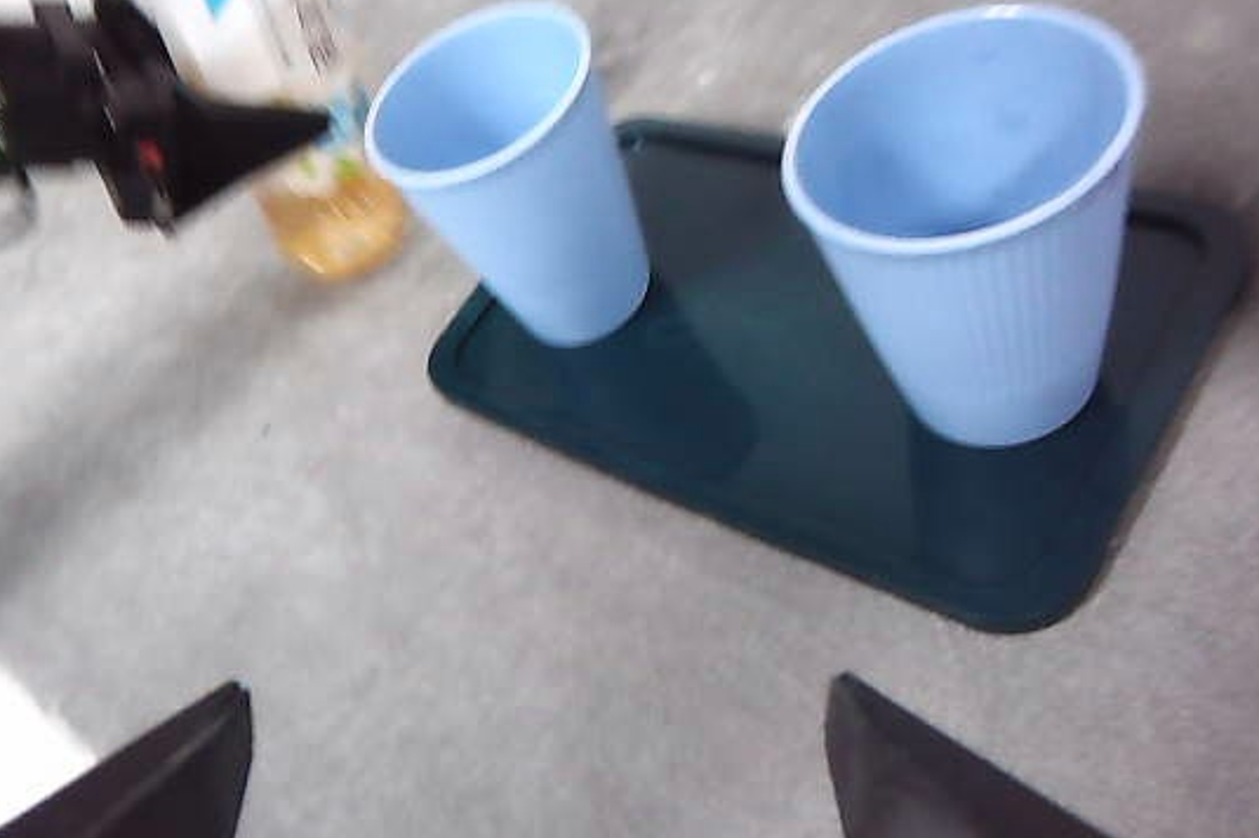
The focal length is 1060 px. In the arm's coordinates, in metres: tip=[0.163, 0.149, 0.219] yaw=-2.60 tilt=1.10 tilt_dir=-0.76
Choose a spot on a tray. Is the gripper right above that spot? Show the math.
Tray: at (742, 401)
Spot straight below the gripper: below the image
Error right in the image ≈ -0.011 m
Error up in the image ≈ 0.197 m
Image right, in the arm's axes = (cos(yaw), sin(yaw)) = (cos(-2.60), sin(-2.60)) = (-0.857, -0.516)
Image up, in the arm's axes = (-sin(yaw), cos(yaw)) = (0.516, -0.857)
Move = error right × image right + error up × image up = -0.011 × (-0.857, -0.516) + 0.197 × (0.516, -0.857) = (0.111, -0.163) m
New position = tip + move = (0.163, 0.149) + (0.111, -0.163) = (0.274, -0.014) m
Length of the move = √(0.111² + (-0.163)²) = 0.197 m
Lined up (within 0.02 m)? 0.197 ≥ 0.02, so no
